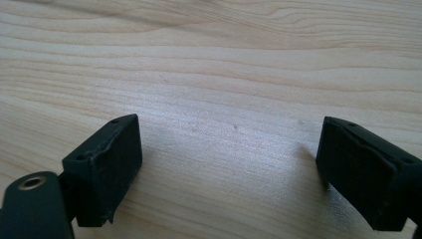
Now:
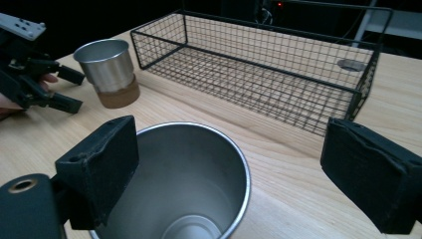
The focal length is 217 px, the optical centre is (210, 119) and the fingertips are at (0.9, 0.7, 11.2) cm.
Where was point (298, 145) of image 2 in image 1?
[143, 12]
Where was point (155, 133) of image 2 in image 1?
out of view
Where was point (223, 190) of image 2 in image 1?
out of view
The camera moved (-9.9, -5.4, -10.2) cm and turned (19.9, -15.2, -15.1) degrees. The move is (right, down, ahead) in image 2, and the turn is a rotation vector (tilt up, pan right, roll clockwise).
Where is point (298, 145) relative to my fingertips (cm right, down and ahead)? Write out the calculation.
Same point in image 1: (143, 12)
Lens distortion: small
Corrected for the turn = (143, 12) rotated by (-19.9, 15.2, 15.1) degrees = (223, 92)
Parallax in x = 223 − 298 = -75 px
Pixels from centre = 223 − 210 = 13 px
Depth = (focal length × move right − pixels from centre × move ahead) / parallax = (217 × (-9.9) − 13 × (-10.2)) / (-75) = (-2148.3 − (-132.6)) / (-75) = -2015.7 / (-75) = 26.9 cm
Right of the camera = (x − centre x) × depth / focal length = (298 − 210) × 26.9 / 217 = 10.9 cm
Down from the camera = (y − centre y) × depth / focal length = (145 − 119) × 26.9 / 217 = 3.2 cm
Offset = (right, down, depth) − fingertips = (10.9, 3.2, 26.9) − (0.9, 0.7, 11.2) = (10.0, 2.5, 15.7) cm
Between the fingers? no
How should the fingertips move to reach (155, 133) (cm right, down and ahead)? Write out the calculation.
Same point in image 1: out of view, so can't triangulate
Estimated depth ≈ 14.9 cm
Right of the camera = (x − centre x) × depth / focal length = (155 − 210) × 14.9 / 217 = -3.8 cm
Down from the camera = (y − centre y) × depth / focal length = (133 − 119) × 14.9 / 217 = 1.0 cm
Offset = (right, down, depth) − fingertips = (-3.8, 1.0, 14.9) − (0.9, 0.7, 11.2) = (-4.7, 0.3, 3.7) cm
Between the fingers? no
